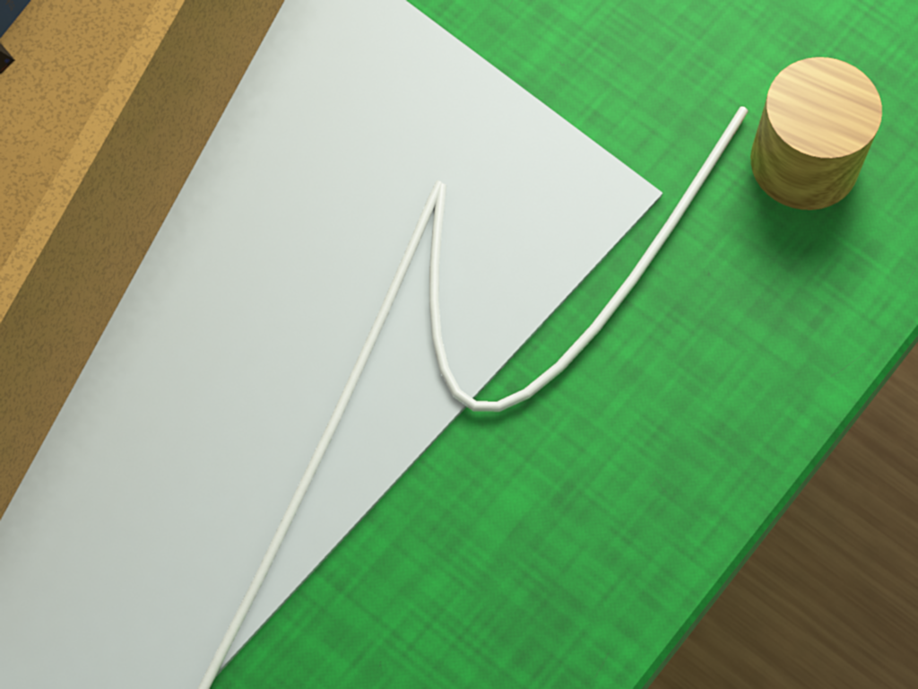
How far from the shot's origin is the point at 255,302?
23.14 inches

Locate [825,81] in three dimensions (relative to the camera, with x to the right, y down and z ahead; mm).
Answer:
(115, -83, 580)

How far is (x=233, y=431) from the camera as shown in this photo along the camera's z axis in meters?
0.571

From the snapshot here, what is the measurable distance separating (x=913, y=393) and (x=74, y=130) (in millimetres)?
833

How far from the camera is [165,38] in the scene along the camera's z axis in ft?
1.772

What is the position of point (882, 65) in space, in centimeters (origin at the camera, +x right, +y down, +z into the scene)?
(14.3, -9.4, 62.4)

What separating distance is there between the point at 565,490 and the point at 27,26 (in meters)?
0.242

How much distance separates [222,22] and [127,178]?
6.3 centimetres

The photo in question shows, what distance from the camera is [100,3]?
24.70 inches

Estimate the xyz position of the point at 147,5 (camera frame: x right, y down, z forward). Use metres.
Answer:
(-0.106, -0.115, 0.627)

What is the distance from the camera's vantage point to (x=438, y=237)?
0.593 metres

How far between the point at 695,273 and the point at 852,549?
71.2cm

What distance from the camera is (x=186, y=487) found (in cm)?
56.4

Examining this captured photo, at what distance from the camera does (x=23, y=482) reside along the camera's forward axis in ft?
1.853

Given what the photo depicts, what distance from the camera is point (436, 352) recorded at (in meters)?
0.579

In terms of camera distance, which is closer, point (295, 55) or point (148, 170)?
point (148, 170)

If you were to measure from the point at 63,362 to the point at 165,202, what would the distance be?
0.217 feet

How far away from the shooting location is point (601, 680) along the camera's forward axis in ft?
1.783
